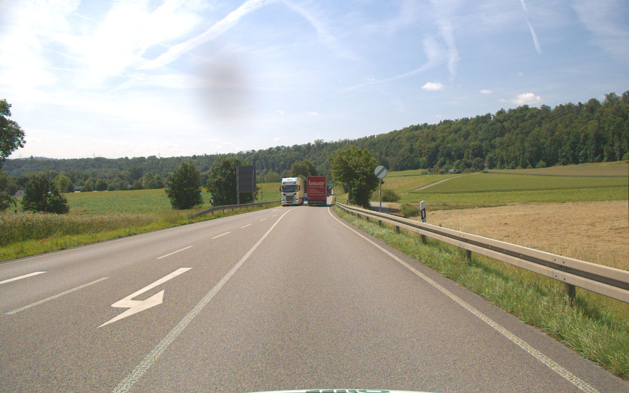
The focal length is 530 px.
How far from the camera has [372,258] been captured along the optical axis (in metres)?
12.5

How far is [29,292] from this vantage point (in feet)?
28.3

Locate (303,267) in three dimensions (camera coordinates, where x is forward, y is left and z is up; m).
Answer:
(10.98, 0.34, -1.46)

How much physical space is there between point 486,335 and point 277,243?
36.5 ft

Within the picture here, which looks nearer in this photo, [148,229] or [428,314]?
[428,314]

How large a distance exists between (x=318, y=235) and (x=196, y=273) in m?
9.44

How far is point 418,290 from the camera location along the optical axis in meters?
8.36

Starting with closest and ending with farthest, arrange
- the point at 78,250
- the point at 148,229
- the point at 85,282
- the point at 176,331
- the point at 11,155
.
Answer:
the point at 176,331
the point at 85,282
the point at 78,250
the point at 148,229
the point at 11,155

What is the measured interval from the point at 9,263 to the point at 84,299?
21.4 feet

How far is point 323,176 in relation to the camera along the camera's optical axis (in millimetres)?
70551

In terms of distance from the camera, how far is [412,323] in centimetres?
620

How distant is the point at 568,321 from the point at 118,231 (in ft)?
69.8

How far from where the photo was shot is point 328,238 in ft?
59.5

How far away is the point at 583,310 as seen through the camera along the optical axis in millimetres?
6242

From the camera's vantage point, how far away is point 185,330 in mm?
5946

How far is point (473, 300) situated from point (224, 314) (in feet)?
11.7

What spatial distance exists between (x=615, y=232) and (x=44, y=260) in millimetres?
46967

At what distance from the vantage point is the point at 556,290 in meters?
6.81

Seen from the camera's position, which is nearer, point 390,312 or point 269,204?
point 390,312

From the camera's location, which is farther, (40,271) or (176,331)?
(40,271)

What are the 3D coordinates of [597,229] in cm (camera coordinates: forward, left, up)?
(4983, -2617, -327)

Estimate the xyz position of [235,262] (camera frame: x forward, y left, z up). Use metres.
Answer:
(11.84, 1.89, -1.49)

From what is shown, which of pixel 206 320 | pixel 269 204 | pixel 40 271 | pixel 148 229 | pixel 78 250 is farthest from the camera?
pixel 269 204
